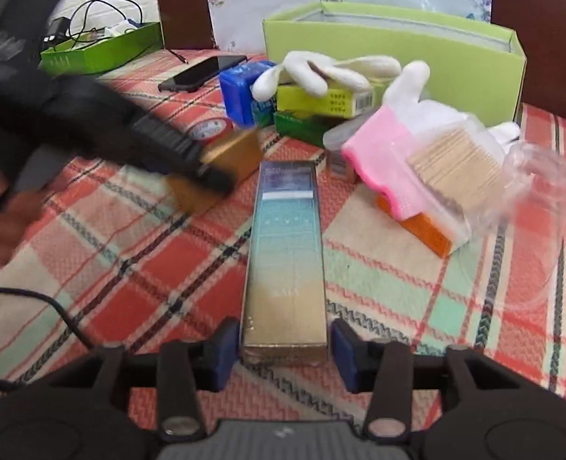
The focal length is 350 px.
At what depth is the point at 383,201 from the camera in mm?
231

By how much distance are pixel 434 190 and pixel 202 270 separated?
148mm

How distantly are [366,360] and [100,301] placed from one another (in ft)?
0.551

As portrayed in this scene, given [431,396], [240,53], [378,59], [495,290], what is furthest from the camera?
[240,53]

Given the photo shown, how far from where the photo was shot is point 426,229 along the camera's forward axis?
0.201 m

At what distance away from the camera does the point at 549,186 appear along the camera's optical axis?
132mm

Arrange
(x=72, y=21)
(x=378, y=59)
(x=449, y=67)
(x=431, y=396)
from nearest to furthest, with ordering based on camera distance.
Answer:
(x=431, y=396)
(x=378, y=59)
(x=449, y=67)
(x=72, y=21)

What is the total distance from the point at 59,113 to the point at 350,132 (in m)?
0.171

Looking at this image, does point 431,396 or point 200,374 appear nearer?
point 200,374

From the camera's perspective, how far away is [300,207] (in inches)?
7.86

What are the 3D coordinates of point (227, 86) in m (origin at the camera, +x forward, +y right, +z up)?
(0.318, -0.054, 0.139)

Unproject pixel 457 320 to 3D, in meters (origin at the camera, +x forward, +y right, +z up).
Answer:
(0.168, 0.094, -0.048)

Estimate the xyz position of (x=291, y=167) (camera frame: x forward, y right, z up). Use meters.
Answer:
(0.238, 0.006, 0.043)

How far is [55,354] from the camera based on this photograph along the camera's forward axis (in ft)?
0.540

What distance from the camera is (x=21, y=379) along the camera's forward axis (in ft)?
0.494

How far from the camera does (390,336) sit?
16.6 cm

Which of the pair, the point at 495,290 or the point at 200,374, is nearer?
the point at 200,374

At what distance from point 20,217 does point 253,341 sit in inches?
4.85

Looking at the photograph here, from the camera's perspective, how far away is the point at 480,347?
0.507 feet

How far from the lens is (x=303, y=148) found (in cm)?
29.9

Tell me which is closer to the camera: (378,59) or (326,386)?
(326,386)

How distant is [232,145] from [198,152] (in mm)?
87

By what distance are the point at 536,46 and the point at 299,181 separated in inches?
15.16
